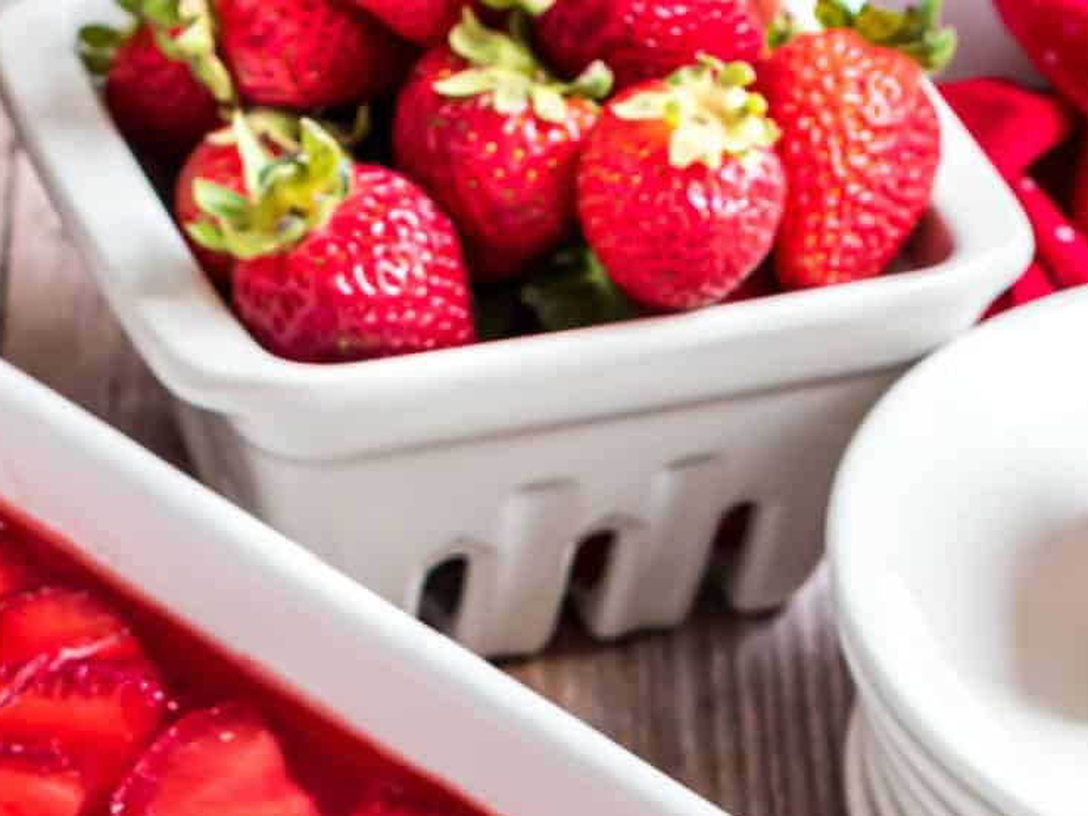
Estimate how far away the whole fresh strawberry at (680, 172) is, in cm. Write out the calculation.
Opposite edges: (686, 65), (686, 313)
Real size ≈ 4.0 cm
Size in the image = 313 − 65 = 248 px
Focal length ≈ 7870 px
Depth = focal length × real size / size in the image = 7870 × 4.0 / 248 = 126.9 cm
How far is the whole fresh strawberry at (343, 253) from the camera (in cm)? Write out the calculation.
Opposite edges: (185, 237), (457, 237)
Real size ≈ 4.3 cm
Size in the image = 457 − 185 = 272 px
Depth = focal length × real size / size in the image = 7870 × 4.3 / 272 = 124.4 cm
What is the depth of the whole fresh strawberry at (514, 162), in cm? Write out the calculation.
Opposite edges: (602, 81), (498, 280)
Real size ≈ 3.7 cm
Size in the image = √((602 − 498)² + (280 − 81)²) = 225 px
Depth = focal length × real size / size in the image = 7870 × 3.7 / 225 = 129.4 cm
